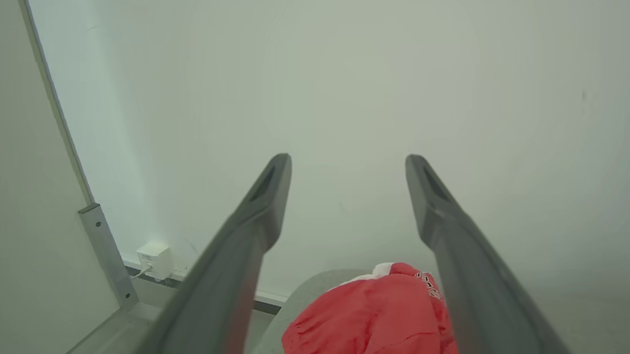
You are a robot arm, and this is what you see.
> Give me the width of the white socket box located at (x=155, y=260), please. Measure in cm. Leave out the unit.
8.3
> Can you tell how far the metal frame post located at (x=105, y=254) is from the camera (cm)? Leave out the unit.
67.5
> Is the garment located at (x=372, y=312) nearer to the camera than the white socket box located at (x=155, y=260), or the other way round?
garment
